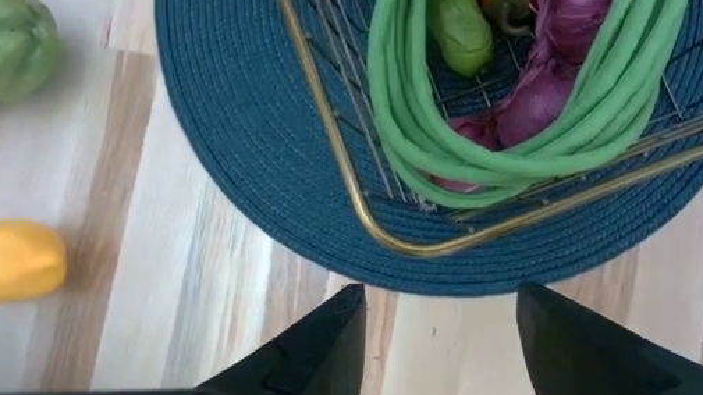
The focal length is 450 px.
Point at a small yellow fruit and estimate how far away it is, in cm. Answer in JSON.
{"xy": [7, 253], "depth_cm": 24.0}
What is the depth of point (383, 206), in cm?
27.2
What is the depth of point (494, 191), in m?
0.19
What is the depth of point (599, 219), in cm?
26.4
